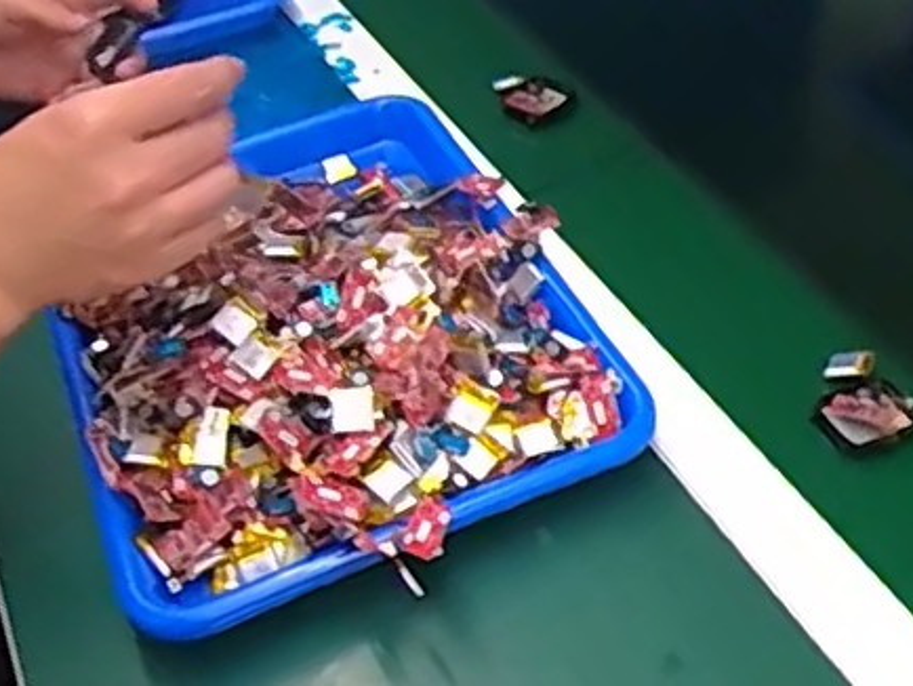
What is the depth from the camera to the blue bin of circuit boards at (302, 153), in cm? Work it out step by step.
Opposite edges: (113, 594), (640, 376)
True span parallel to the image plane ≈ 29.3 cm
Span in the image = sqrt((640 - 113)^2 + (594 - 376)^2) = 570 px
Focal length ≈ 1180 px
Depth = focal length * true span / span in the image = 1180 * 29.3 / 570 = 60.7 cm
